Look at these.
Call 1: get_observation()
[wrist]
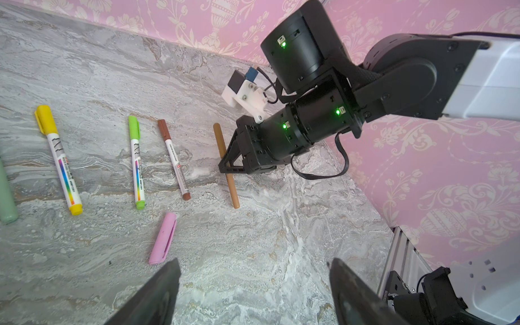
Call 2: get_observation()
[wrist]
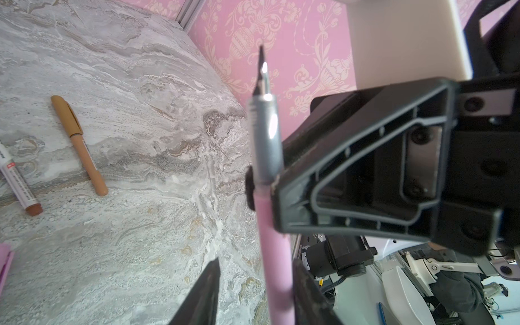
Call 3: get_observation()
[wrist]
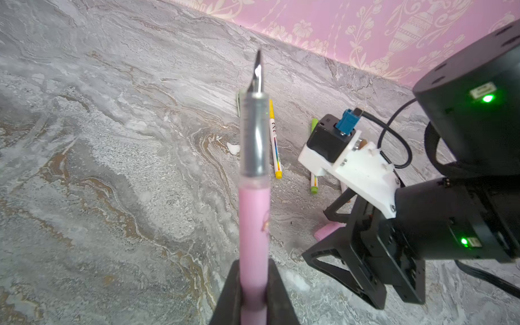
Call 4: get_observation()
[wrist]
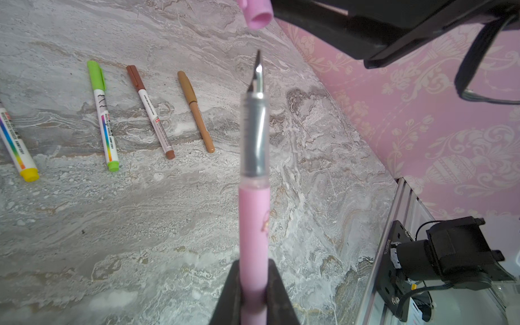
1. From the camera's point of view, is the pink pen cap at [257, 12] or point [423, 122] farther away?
point [423, 122]
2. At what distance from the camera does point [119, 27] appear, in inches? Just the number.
11.3
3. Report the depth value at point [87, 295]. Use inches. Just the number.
6.1
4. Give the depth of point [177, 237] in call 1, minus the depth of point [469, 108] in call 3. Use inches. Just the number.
5.6
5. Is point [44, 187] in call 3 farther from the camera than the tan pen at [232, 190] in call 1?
nope
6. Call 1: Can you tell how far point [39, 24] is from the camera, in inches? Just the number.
11.5
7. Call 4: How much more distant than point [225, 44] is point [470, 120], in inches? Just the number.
2.7
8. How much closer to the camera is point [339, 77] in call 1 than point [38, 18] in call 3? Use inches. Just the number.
2.6
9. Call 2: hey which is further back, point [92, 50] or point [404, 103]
point [92, 50]
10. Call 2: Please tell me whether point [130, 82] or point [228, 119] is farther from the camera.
point [228, 119]
